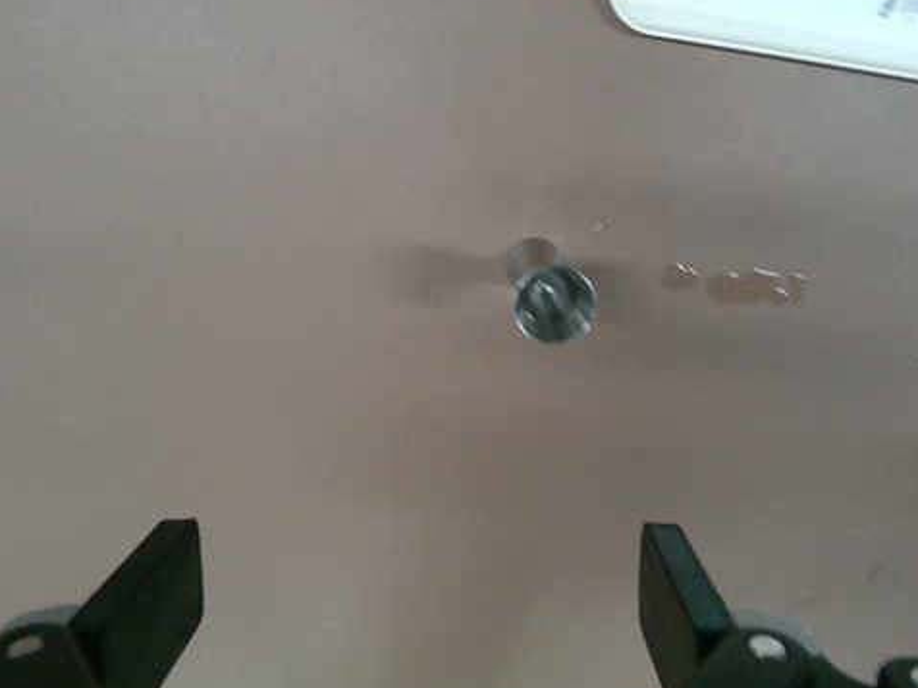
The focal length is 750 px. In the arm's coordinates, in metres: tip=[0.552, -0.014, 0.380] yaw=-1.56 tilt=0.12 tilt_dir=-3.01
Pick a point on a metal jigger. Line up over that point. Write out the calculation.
Metal jigger: pixel (558, 297)
Where the gripper would land: (444, 264)
Error right in the picture: about 0.068 m
Error up in the picture: about -0.003 m
Picture right, in the arm's axes = (cos(yaw), sin(yaw)) = (cos(-1.56), sin(-1.56)) = (0.011, -1.000)
Picture up, in the arm's axes = (-sin(yaw), cos(yaw)) = (1.000, 0.011)
Move = error right * picture right + error up * picture up = 0.068 * (0.011, -1.000) + (-0.003) * (1.000, 0.011) = (-0.002, -0.068) m
Target = tip + move = (0.552, -0.014) + (-0.002, -0.068) = (0.550, -0.082) m
Length of the move = sqrt((-0.002)^2 + (-0.068)^2) = 0.068 m
Lined up already (within 0.02 m)? 0.068 >= 0.02, so no
